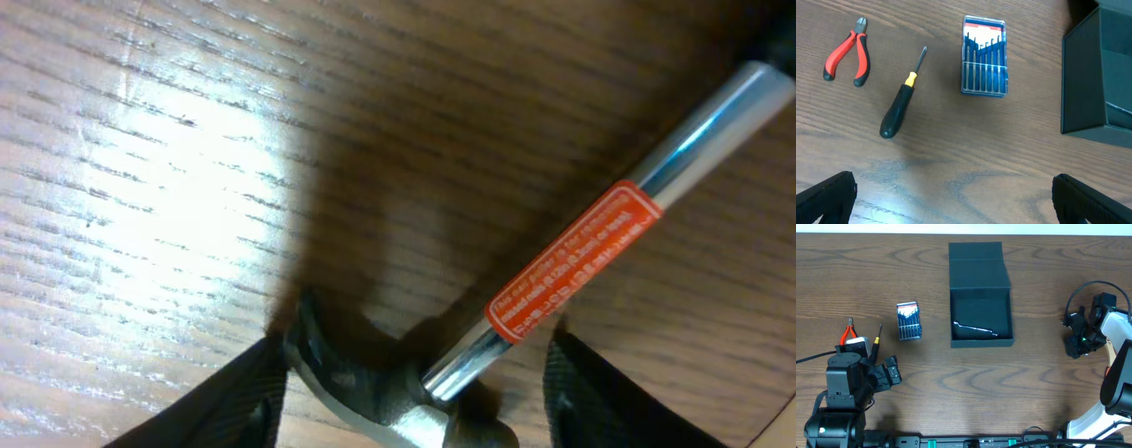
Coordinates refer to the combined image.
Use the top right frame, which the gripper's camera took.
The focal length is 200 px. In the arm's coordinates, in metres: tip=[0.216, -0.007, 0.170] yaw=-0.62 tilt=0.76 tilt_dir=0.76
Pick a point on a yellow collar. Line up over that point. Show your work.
Yellow collar: pixel (911, 79)
Going straight down, the gripper lands at: (930, 175)
Gap right in the picture ~ -0.032 m
Gap up in the picture ~ 0.129 m
Picture right, in the arm's axes = (cos(yaw), sin(yaw)) = (cos(-0.62), sin(-0.62)) = (0.814, -0.581)
Picture up, in the arm's axes = (-sin(yaw), cos(yaw)) = (0.581, 0.814)
Move = gap right * picture right + gap up * picture up = -0.032 * (0.814, -0.581) + 0.129 * (0.581, 0.814) = (0.049, 0.124) m
Target = tip + move = (0.216, -0.007) + (0.049, 0.124) = (0.265, 0.117) m
Length of the move = sqrt(0.049**2 + 0.124**2) = 0.133 m
Lined up before the move (within 0.02 m)? 0.133 >= 0.02, so no
